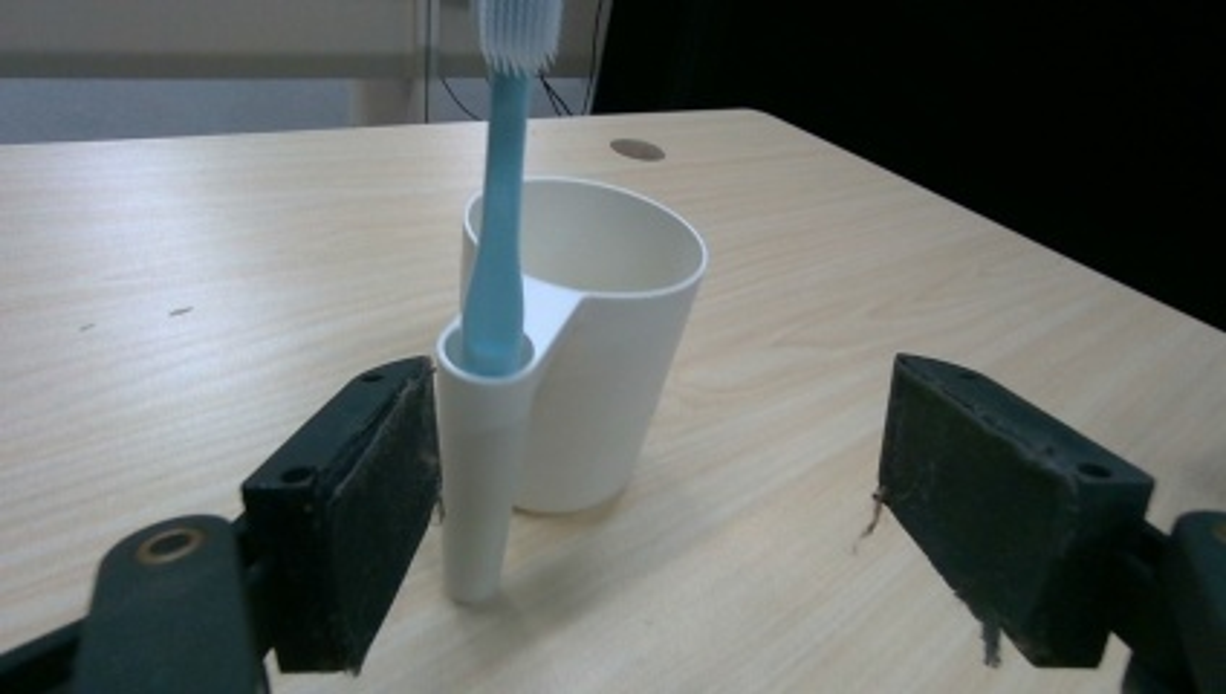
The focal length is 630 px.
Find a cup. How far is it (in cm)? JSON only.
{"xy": [565, 440], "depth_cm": 19.8}
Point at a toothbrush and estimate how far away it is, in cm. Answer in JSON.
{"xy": [495, 339], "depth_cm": 12.6}
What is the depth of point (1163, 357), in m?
0.413
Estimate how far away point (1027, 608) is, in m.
0.069
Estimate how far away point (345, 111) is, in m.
1.398
